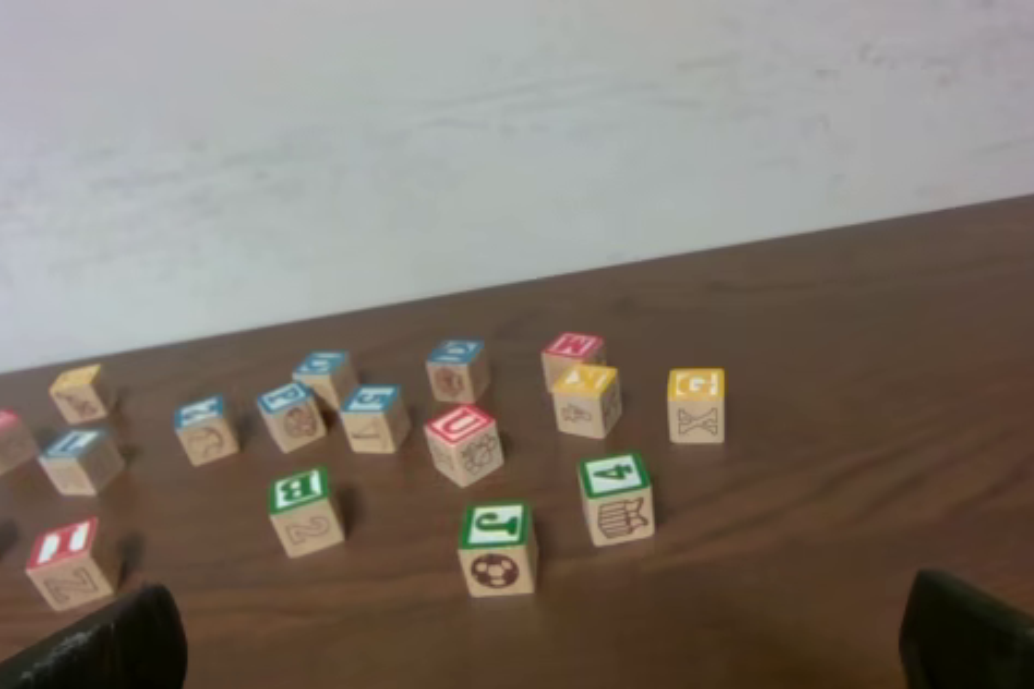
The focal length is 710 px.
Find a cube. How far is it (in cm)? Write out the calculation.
Pixel: (616, 482)
Edges: (609, 456), (625, 542)
Apparent span = sqrt((625 - 609)^2 + (542 - 456)^2) = 87 px
Actual span: about 4.1 cm
Distance from the camera = focal length * actual span / apparent span = 710 * 4.1 / 87 = 33.5 cm
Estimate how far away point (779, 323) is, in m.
0.48
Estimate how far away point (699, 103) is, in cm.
55.8
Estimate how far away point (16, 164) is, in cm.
54.5
